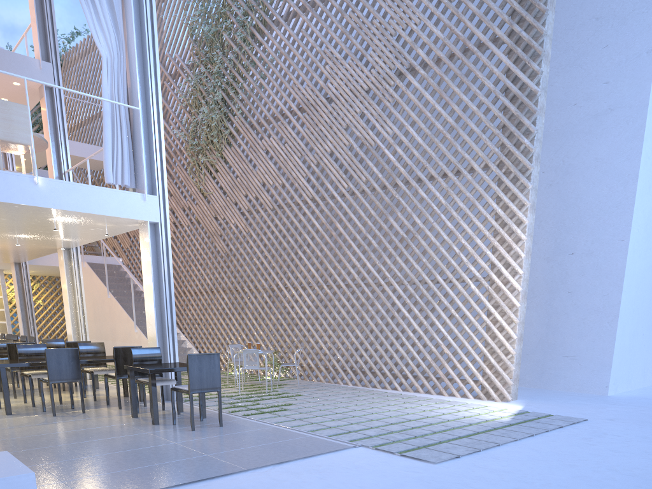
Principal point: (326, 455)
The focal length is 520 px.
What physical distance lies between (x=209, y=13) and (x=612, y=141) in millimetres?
4169

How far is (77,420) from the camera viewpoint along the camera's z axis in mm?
3133

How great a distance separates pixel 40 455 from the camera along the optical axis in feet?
7.65

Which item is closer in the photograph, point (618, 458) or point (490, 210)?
point (618, 458)

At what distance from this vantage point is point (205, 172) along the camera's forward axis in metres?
5.69

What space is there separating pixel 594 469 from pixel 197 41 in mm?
6046

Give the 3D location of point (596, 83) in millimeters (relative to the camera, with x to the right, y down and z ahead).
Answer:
(2091, -2872, 4044)

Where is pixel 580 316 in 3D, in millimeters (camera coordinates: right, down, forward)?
(2143, -1166, 4414)

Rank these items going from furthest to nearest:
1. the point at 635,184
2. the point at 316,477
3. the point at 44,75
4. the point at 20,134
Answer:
the point at 44,75 > the point at 635,184 > the point at 20,134 > the point at 316,477

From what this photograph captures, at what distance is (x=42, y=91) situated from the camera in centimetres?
456

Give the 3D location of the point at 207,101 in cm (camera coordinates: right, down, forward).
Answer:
(-125, -372, 551)

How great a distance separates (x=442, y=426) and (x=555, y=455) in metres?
0.72

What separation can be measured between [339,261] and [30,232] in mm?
2512

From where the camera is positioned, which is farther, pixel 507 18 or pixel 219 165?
pixel 219 165

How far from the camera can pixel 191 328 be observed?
21.4 feet

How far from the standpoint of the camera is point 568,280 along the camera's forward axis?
14.6ft

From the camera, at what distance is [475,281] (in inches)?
159

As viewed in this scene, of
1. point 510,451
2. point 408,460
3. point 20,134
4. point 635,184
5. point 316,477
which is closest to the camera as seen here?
point 316,477

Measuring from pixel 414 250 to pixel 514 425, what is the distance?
1915mm

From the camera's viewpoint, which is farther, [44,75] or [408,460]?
[44,75]

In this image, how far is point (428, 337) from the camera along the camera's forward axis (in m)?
5.59

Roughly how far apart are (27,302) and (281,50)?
4.03 m

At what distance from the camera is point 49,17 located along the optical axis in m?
4.45
